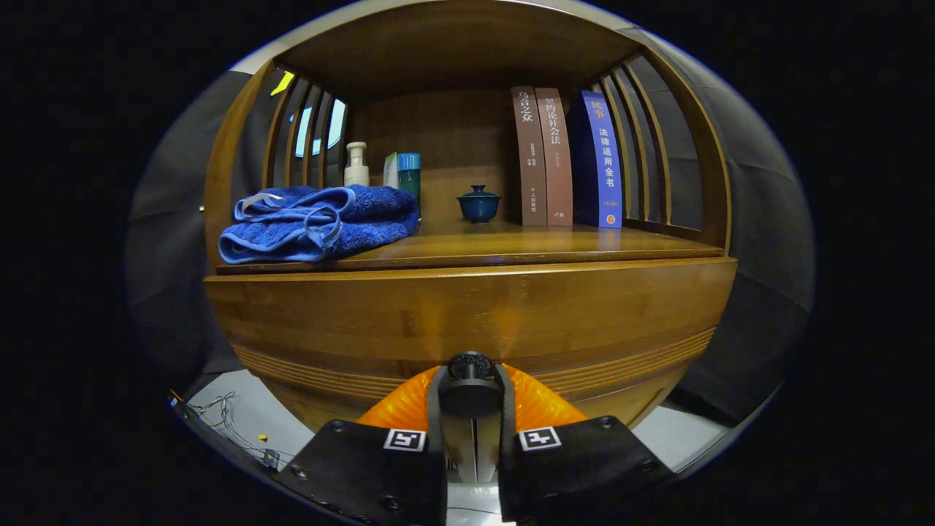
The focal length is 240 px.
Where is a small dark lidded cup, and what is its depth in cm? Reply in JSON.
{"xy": [479, 204], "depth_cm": 35.6}
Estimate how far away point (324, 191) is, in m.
0.160
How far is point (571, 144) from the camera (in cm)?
33.9
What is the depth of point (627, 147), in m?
0.273
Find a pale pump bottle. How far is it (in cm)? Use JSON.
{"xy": [356, 164], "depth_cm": 32.9}
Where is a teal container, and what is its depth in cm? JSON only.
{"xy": [409, 172], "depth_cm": 33.8}
